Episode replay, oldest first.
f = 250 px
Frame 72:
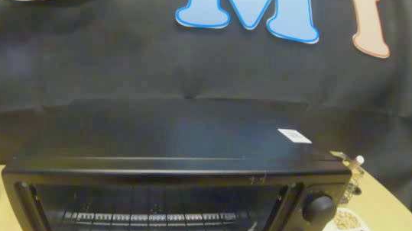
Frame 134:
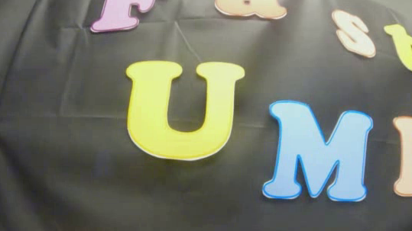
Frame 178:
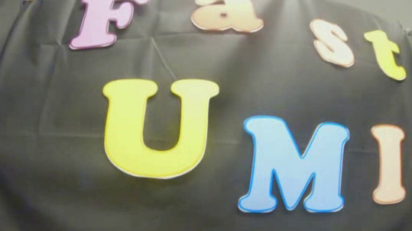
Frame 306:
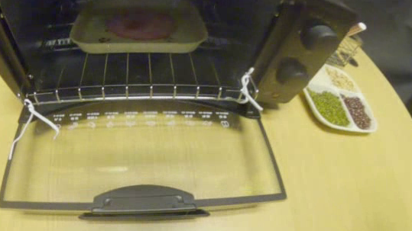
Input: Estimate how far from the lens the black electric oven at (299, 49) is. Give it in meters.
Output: 0.215 meters.
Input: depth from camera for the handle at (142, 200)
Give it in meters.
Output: 0.181 meters.
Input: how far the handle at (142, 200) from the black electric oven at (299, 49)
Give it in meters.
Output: 0.209 meters.
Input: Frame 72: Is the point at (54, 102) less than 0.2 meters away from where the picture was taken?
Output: No.
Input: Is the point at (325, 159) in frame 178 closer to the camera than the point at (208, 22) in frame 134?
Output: Yes.
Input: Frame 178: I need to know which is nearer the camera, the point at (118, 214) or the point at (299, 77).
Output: The point at (118, 214).
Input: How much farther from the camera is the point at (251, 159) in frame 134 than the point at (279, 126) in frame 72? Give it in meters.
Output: 0.182 meters.
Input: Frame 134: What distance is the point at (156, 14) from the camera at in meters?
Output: 0.514 meters.
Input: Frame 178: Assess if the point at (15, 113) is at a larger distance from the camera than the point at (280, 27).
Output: No.
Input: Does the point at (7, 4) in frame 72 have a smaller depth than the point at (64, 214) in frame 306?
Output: No.
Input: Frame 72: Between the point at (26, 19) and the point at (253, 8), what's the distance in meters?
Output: 0.315 meters.
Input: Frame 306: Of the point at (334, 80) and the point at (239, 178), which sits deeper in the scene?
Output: The point at (334, 80).
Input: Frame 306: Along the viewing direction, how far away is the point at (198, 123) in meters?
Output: 0.271 meters.
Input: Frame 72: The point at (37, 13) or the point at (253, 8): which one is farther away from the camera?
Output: The point at (253, 8).
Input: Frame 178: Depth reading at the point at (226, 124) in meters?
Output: 0.449 meters.
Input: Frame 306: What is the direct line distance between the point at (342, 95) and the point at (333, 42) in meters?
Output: 0.209 meters.
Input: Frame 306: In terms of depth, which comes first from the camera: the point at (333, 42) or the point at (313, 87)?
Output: The point at (333, 42).
